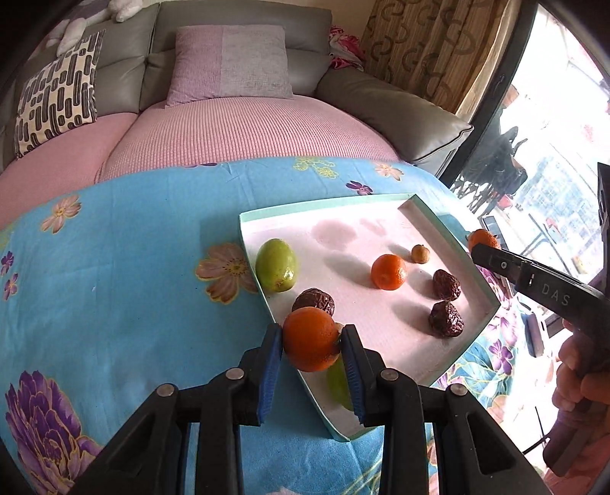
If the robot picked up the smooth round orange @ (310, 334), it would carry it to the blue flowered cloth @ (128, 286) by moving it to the left in the frame.
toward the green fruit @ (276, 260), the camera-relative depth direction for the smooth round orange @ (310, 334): farther
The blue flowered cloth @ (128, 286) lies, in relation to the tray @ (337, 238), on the left side of it in the image.
